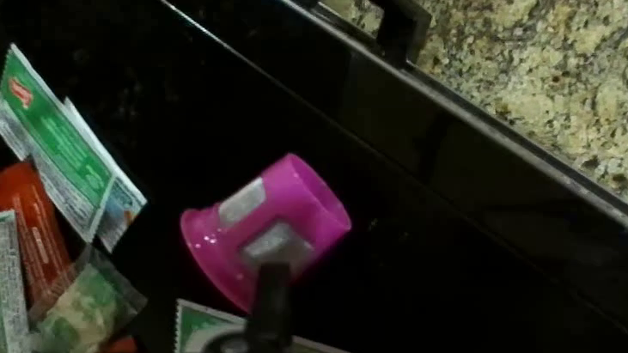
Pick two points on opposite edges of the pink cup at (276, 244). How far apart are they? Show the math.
Actual size: about 3.6 cm
Opposite edges: (239, 190), (298, 275)
Size in pixels = sqrt((298 - 239)^2 + (275 - 190)^2) = 103 px
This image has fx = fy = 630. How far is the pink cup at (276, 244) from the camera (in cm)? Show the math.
Depth = focal length * actual size / size in pixels = 630 * 3.6 / 103 = 22.0 cm
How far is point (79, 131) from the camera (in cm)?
28.9
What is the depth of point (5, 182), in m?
0.318
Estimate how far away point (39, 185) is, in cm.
30.9
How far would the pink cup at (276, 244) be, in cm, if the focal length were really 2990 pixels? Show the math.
Depth = focal length * actual size / size in pixels = 2990 * 3.6 / 103 = 104.5 cm
